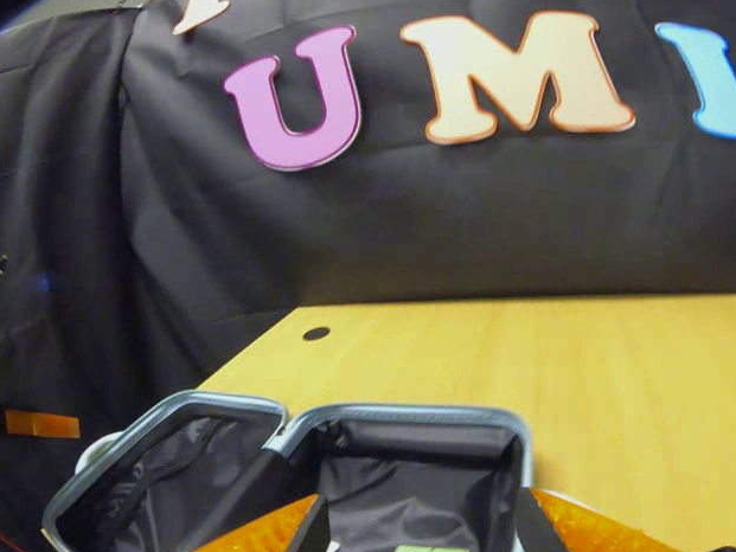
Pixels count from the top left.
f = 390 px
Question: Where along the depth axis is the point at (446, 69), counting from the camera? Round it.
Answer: around 54 cm

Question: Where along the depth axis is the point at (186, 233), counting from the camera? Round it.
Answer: around 78 cm

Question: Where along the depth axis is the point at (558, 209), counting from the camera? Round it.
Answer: around 57 cm

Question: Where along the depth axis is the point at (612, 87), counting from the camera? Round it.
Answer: around 47 cm

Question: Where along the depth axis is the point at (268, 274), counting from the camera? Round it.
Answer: around 77 cm

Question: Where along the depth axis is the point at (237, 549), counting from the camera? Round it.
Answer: around 8 cm

